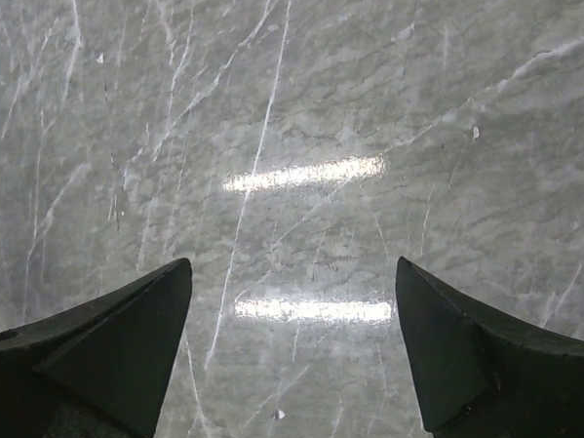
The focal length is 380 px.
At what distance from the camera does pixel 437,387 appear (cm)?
Roughly 9.9 cm.
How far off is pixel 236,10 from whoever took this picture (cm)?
Roughly 31.7 cm.
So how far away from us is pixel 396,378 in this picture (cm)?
Roughly 27.1 cm.
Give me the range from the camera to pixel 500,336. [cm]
Roughly 7.5 cm.
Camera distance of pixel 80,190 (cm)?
Roughly 42.0 cm.
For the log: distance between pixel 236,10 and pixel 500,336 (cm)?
Roughly 32.4 cm.
